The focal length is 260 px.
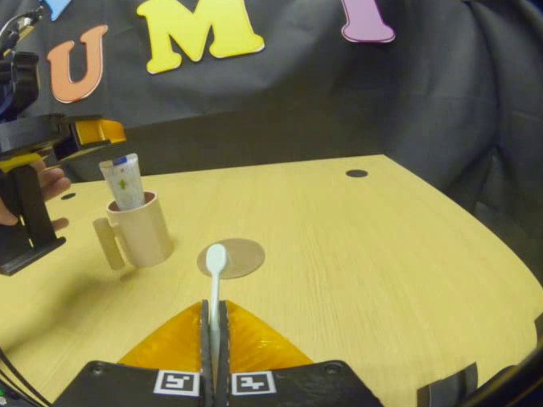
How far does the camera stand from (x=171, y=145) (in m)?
0.674

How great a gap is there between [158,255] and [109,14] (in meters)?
0.883

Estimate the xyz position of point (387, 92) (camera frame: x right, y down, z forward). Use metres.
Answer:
(0.314, -0.310, 0.558)

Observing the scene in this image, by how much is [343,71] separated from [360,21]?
173 mm

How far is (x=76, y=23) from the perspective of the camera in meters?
0.495

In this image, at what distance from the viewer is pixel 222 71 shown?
0.567 metres

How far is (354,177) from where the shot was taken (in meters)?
0.541

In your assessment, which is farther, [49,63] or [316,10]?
[49,63]

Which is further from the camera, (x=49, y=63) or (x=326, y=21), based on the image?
(x=49, y=63)

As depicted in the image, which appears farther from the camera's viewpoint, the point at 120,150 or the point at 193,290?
the point at 120,150

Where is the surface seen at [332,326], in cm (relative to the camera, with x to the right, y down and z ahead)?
(6.2, 12.9, 21.0)

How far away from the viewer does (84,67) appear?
1.870 ft

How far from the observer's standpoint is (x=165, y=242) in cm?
32.5

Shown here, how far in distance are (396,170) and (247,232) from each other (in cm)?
39.2

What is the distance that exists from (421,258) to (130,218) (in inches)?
14.24

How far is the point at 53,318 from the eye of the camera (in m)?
0.197

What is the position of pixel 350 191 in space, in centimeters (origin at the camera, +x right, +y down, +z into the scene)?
(15.3, -2.5, 47.9)

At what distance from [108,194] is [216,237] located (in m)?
0.429

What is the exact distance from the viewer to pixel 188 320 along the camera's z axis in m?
0.115

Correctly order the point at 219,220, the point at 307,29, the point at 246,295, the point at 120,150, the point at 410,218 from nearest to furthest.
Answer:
the point at 246,295, the point at 410,218, the point at 219,220, the point at 307,29, the point at 120,150

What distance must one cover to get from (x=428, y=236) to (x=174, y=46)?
2.458ft

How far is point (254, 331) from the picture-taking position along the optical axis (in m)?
0.109

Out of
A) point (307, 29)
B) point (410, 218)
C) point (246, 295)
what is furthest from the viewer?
point (307, 29)
